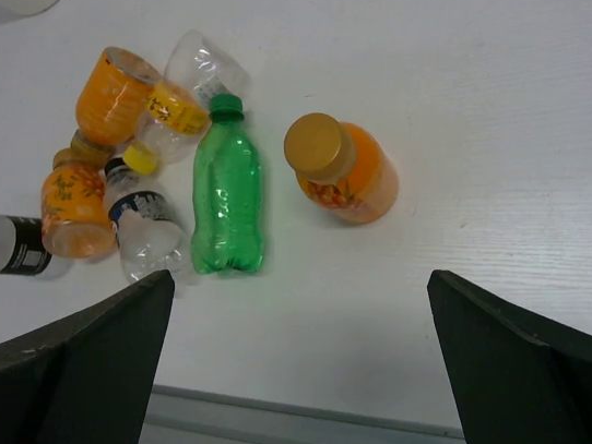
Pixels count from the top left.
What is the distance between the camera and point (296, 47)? I'd say 40.9 cm.
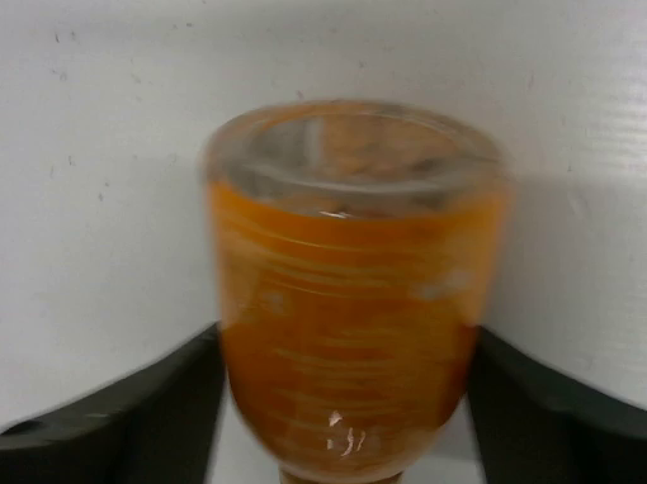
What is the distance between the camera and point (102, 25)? I'd say 18.2 cm.
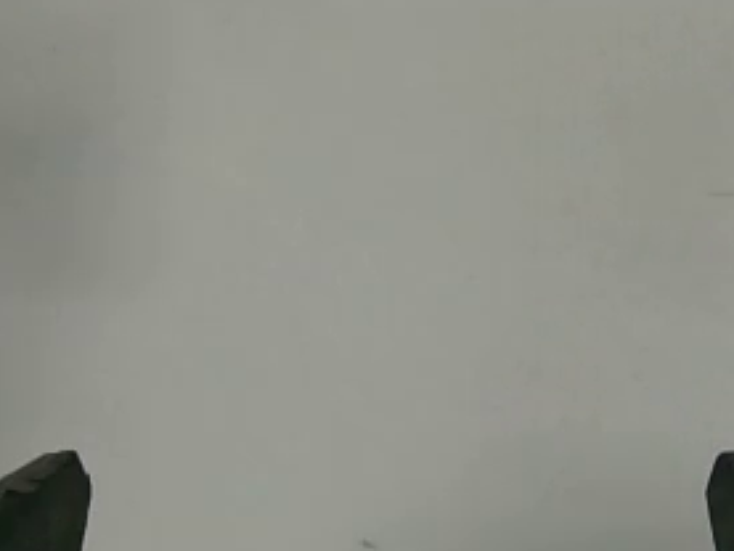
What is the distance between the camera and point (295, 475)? I'd say 47.6 cm.
